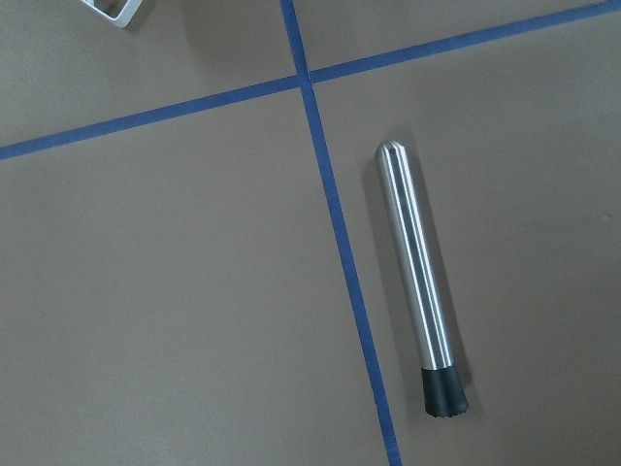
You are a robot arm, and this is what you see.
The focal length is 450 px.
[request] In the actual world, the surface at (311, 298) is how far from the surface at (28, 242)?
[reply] Approx. 22.7 centimeters.
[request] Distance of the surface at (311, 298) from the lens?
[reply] Approx. 35.4 centimeters.
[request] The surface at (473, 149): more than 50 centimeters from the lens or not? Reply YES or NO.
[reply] NO.
